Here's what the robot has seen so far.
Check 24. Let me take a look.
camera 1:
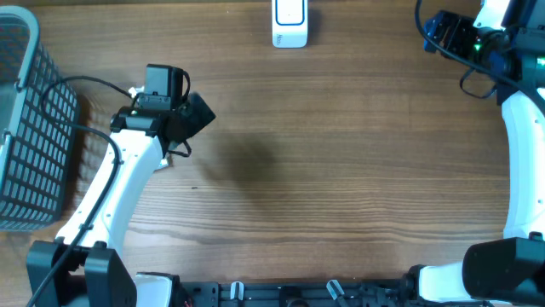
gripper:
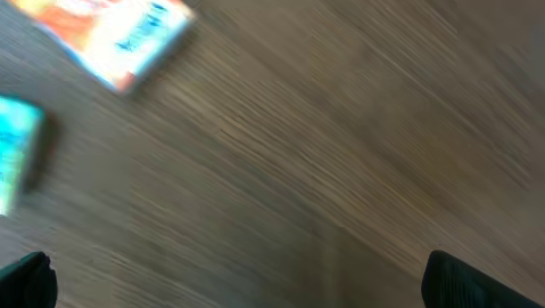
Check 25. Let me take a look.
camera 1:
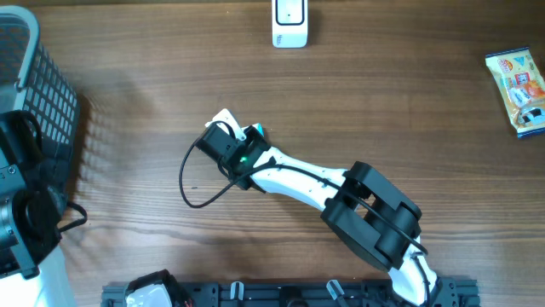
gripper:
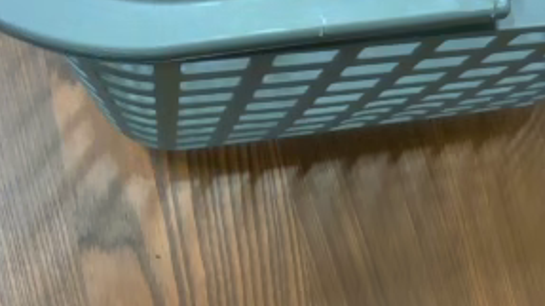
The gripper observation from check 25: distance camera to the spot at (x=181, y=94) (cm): 27.2
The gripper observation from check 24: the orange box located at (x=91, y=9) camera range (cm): 15.4
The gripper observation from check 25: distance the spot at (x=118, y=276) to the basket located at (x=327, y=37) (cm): 29.2
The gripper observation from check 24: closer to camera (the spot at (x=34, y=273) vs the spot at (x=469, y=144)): spot at (x=34, y=273)
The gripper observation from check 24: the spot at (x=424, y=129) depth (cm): 25.4
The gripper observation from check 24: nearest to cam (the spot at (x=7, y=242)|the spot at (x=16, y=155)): spot at (x=16, y=155)
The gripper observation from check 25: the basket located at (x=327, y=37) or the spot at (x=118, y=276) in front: basket located at (x=327, y=37)
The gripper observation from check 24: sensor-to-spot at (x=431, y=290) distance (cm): 9.7
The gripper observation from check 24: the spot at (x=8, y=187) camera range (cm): 15.3
